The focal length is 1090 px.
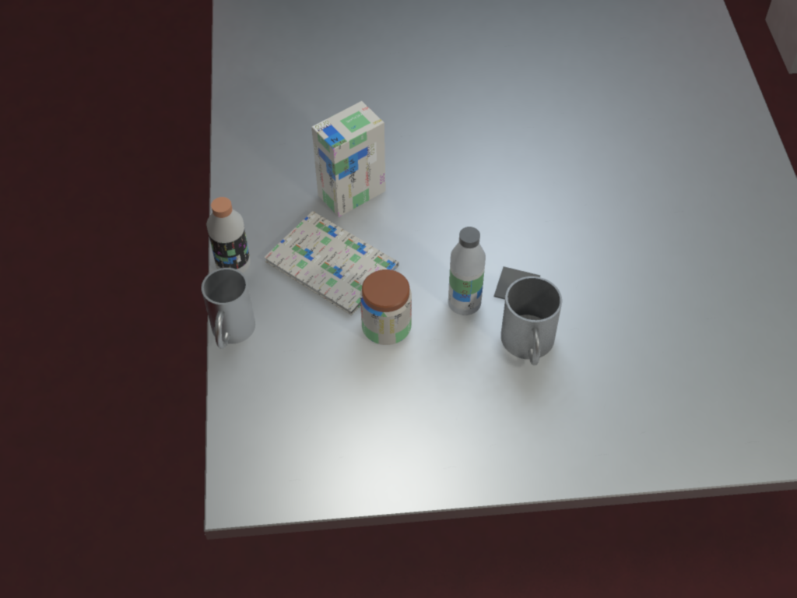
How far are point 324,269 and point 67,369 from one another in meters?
1.25

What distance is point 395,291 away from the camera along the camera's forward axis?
5.169 ft

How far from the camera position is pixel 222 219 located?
1.63 m

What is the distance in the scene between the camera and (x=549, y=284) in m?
1.59

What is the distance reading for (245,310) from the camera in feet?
5.24

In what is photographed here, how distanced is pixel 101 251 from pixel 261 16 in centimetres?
109.2

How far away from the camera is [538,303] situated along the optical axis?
1.64 meters

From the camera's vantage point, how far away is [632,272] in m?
1.72

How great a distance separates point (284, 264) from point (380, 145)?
0.791 feet

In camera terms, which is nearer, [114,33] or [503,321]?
[503,321]

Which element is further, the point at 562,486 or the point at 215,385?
the point at 215,385

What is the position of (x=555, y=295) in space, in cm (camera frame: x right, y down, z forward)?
(22.8, -0.5, 159.0)

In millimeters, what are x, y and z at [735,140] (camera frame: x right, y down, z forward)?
(583, -274, 1888)

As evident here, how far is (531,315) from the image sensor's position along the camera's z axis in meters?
1.67

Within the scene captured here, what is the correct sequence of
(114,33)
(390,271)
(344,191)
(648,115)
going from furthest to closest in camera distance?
1. (114,33)
2. (648,115)
3. (344,191)
4. (390,271)

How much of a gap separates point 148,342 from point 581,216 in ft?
4.51

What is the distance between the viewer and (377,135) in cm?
170.6
